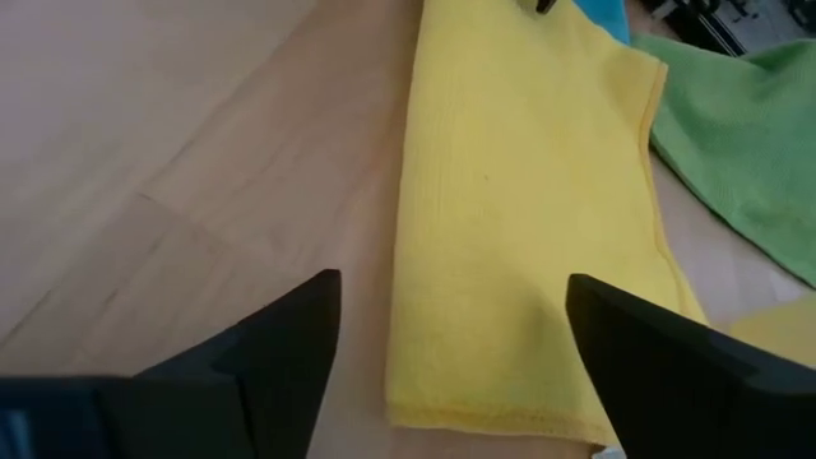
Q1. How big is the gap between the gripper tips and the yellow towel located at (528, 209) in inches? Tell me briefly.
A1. roughly 1.7 inches

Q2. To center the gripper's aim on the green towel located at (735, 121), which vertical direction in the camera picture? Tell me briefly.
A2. Up, in the image.

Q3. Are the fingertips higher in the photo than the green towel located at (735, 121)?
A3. No.

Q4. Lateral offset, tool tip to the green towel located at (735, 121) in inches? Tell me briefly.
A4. About 6.9 inches to the right, I think.

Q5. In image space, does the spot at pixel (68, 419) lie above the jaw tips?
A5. No.

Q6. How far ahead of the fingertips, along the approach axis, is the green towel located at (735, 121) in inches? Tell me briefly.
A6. Around 5.6 inches forward.

